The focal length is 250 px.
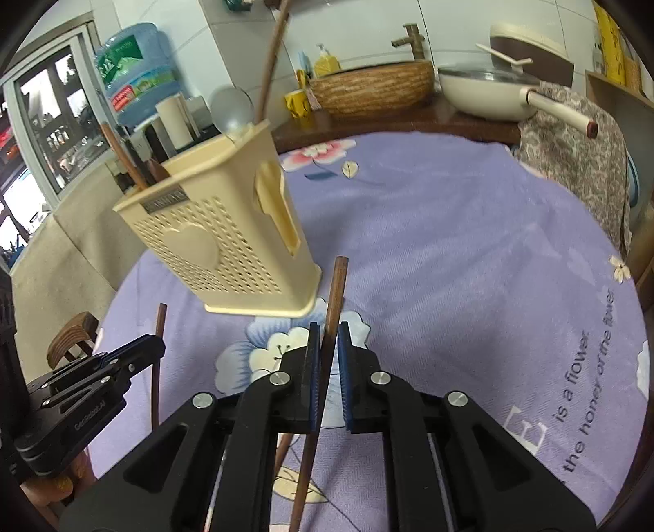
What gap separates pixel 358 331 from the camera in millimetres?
196

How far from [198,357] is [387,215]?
0.258 m

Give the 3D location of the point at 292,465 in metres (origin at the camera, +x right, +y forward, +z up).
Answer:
(-0.024, 0.133, -0.141)

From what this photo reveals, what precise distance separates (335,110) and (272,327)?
63.6 cm

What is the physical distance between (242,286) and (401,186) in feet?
0.782

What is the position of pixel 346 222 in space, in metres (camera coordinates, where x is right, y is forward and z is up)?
(0.023, 0.295, 0.048)

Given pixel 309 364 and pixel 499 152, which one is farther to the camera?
pixel 499 152

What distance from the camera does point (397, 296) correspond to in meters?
0.206

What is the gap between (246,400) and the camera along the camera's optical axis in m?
0.063

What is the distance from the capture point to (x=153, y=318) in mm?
277

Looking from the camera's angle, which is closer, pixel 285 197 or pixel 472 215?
pixel 285 197

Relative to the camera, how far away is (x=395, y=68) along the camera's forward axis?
0.457 m

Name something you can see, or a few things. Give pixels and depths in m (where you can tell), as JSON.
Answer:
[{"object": "wicker basin", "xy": [372, 86], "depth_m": 0.498}, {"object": "cream pan", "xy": [487, 94], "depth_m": 0.368}, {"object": "cream perforated utensil holder", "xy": [229, 246], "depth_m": 0.165}, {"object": "wooden chair", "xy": [74, 336]}]

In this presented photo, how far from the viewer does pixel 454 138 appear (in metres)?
0.385

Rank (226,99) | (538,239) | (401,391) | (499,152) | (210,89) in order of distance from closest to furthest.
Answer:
(401,391) → (226,99) → (538,239) → (499,152) → (210,89)

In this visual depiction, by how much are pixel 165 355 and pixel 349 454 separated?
0.223 meters

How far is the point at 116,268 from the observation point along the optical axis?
753 millimetres

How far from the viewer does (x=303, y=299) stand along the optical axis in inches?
8.61
